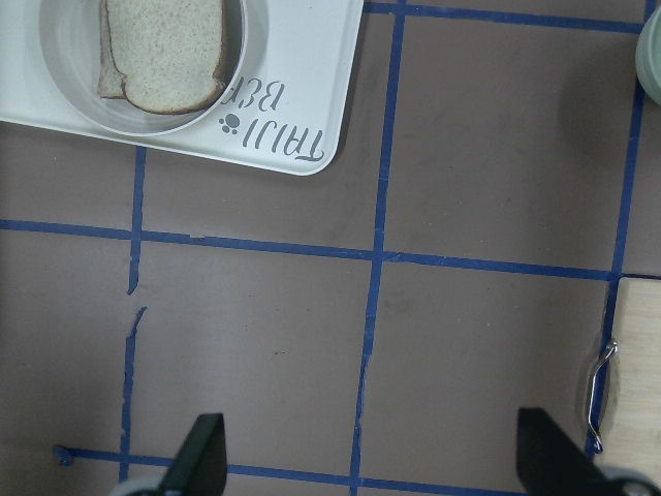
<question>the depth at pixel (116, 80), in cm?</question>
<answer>Depth: 46.0 centimeters.</answer>
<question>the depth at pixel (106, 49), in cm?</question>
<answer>Depth: 45.6 centimeters.</answer>
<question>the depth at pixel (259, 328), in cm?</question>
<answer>Depth: 49.3 centimeters.</answer>
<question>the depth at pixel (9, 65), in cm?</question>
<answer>Depth: 47.9 centimeters.</answer>
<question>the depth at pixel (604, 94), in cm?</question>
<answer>Depth: 46.2 centimeters.</answer>
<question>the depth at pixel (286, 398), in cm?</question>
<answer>Depth: 49.9 centimeters.</answer>
